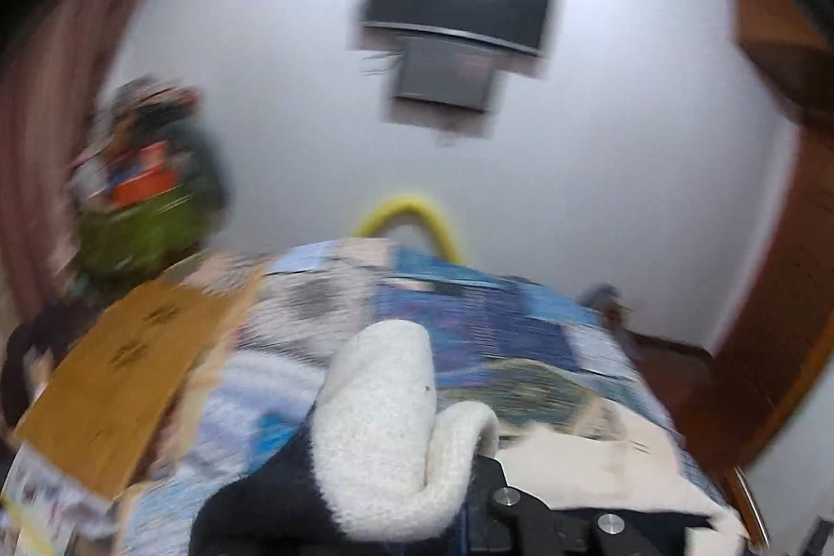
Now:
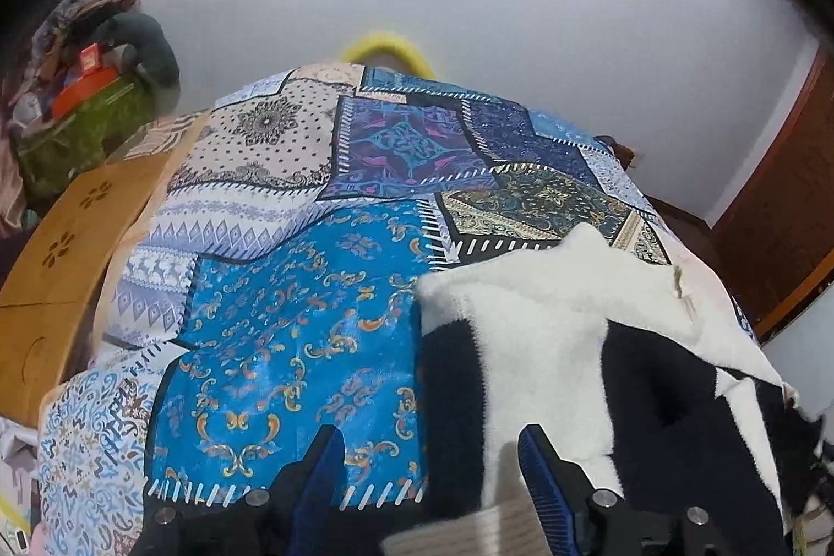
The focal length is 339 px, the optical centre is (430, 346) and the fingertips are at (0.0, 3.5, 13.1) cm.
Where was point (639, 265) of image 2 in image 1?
[580, 448]
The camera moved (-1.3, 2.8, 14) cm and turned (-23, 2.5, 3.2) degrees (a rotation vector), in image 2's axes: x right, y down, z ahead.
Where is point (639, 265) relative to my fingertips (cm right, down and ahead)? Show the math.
Same point in image 1: (580, 448)
Lens distortion: too large to triangulate
Depth: about 23.8 cm
Right of the camera: about 17.4 cm
Down from the camera: about -6.7 cm
From the fingertips = (right, down, depth) - fingertips = (17.4, -6.7, 23.8) - (0.0, 3.5, 13.1) = (17.4, -10.2, 10.7) cm
Between the fingers? no
